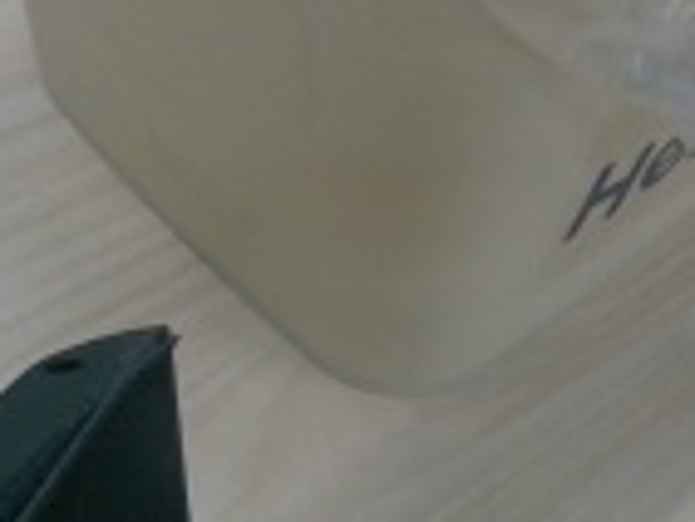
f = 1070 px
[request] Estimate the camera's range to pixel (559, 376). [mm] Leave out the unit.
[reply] 230
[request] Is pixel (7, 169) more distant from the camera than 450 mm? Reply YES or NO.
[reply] NO
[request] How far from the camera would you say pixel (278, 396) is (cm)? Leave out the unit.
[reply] 22.1
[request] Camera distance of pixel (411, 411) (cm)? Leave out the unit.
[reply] 22.2
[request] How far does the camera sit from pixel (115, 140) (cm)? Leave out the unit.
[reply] 24.4
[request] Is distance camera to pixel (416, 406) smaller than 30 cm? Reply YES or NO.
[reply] YES
